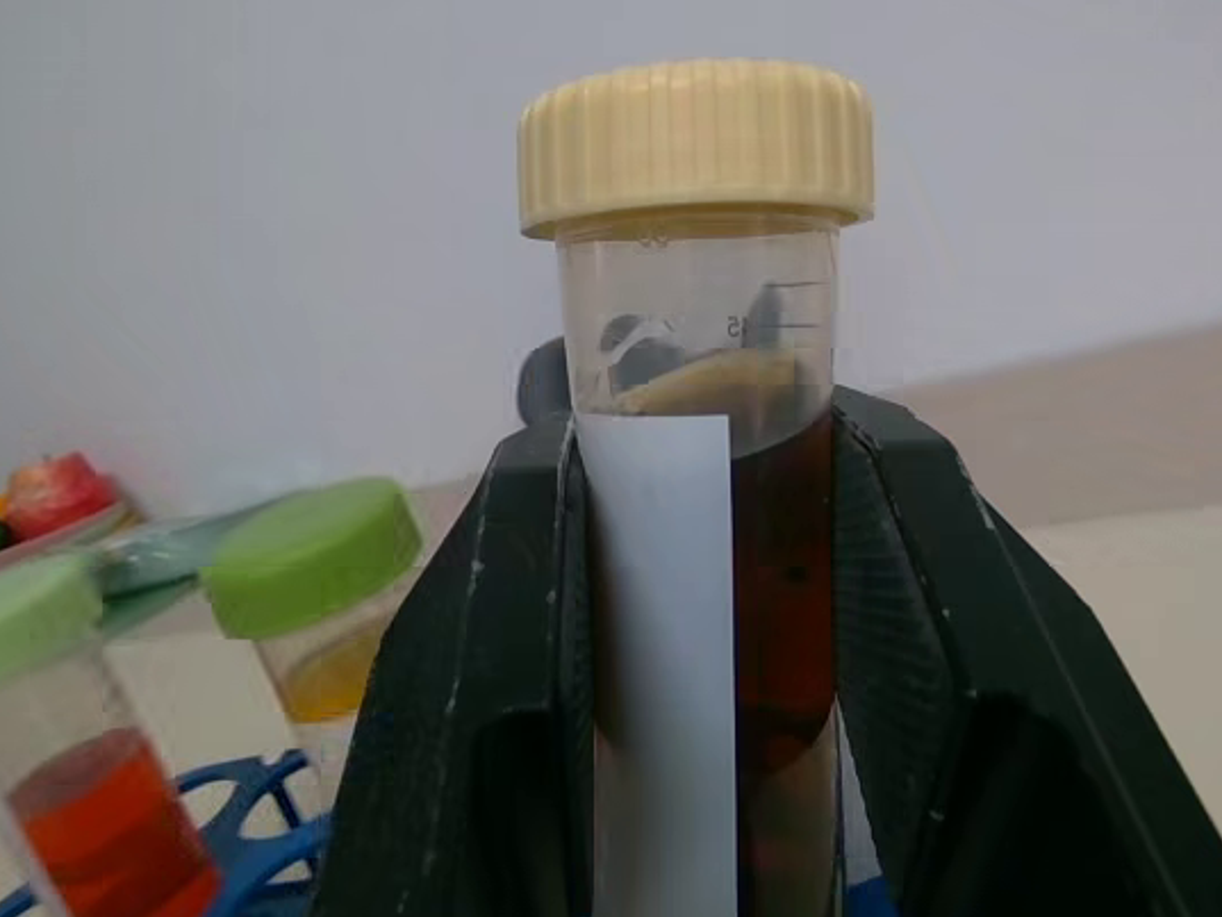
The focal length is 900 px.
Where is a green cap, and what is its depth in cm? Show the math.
Position in the image: (317, 554)
Edge pixels: (210, 600), (408, 512)
Size in pixels = √((408 − 210)² + (600 − 512)²) = 217 px
Physical size ≈ 3.4 cm
Distance from the camera = focal length × physical size ÷ size in pixels = 900 × 3.4 ÷ 217 = 14.1 cm
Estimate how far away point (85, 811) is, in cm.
16.7
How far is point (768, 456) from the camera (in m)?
0.077
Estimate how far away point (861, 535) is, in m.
0.075
